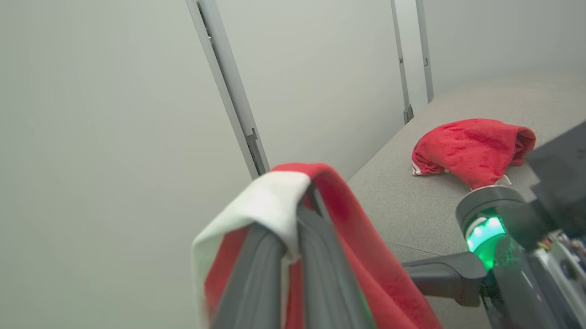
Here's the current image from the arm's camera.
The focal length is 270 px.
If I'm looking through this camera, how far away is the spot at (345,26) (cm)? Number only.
102.7
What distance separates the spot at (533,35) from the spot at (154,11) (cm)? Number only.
132.1
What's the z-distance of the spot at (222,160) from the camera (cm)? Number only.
68.4
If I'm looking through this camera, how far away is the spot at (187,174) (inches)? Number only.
24.4
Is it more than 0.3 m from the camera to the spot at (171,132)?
Yes
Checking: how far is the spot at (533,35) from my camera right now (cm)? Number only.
97.9
